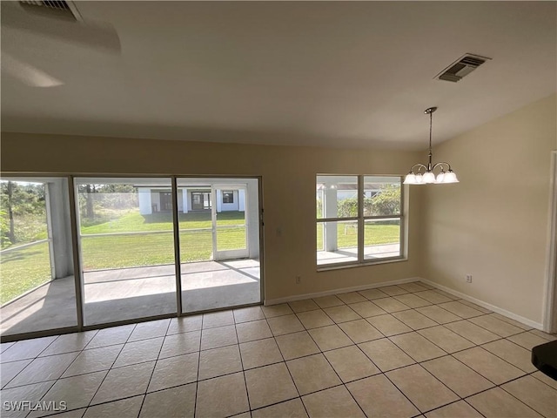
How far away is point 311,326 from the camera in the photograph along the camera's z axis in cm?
298

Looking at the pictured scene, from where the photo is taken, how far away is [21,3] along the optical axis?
1286 mm

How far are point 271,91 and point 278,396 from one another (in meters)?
2.73

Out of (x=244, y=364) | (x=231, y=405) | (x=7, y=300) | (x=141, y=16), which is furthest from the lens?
(x=7, y=300)

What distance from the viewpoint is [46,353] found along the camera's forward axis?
2.52 metres

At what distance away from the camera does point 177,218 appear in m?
3.29

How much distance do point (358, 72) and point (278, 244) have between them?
8.03ft

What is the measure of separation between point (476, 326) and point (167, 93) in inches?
175

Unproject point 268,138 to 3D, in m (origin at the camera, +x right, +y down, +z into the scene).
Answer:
(-0.14, -1.00, 3.25)

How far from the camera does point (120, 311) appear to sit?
3289mm

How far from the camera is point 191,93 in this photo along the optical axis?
2182 millimetres

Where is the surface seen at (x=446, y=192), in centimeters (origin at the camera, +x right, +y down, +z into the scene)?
(280, -28, 383)

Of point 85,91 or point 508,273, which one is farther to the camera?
point 508,273

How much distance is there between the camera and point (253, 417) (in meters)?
1.74

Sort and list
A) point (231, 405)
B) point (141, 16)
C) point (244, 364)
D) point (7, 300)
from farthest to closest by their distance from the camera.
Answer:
point (7, 300)
point (244, 364)
point (231, 405)
point (141, 16)

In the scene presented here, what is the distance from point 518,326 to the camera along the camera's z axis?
9.43 ft

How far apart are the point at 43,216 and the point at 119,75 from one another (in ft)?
7.60

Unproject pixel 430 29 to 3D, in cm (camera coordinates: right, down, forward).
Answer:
(107, -126, 161)

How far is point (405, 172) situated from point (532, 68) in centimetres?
217

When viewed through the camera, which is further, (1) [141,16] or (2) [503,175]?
(2) [503,175]

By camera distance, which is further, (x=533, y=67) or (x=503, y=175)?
(x=503, y=175)

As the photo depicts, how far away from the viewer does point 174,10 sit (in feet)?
4.47

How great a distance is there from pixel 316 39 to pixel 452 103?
2003mm
